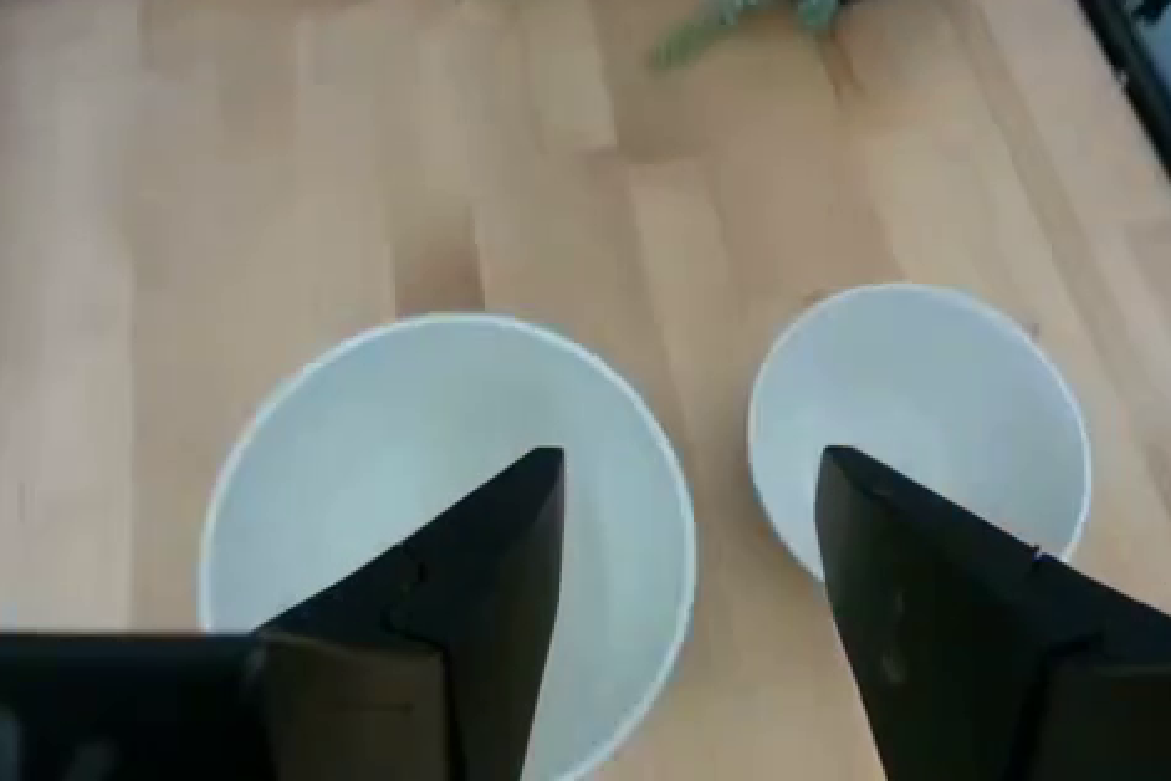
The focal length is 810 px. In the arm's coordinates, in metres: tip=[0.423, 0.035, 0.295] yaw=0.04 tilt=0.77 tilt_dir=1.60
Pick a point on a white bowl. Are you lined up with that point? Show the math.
White bowl: pixel (451, 391)
Where the gripper would land if it went straight down: (648, 611)
Offset right in the image ≈ -0.075 m
Offset up in the image ≈ 0.081 m
Image right, in the arm's axes = (cos(yaw), sin(yaw)) = (cos(0.04), sin(0.04)) = (0.999, 0.040)
Image up, in the arm's axes = (-sin(yaw), cos(yaw)) = (-0.040, 0.999)
Move = offset right × image right + offset up × image up = -0.075 × (0.999, 0.040) + 0.081 × (-0.040, 0.999) = (-0.078, 0.078) m
Target = tip + move = (0.423, 0.035) + (-0.078, 0.078) = (0.345, 0.113) m
Length of the move = √((-0.078)² + 0.078²) = 0.110 m
Lined up (within 0.02 m)? 0.110 ≥ 0.02, so no
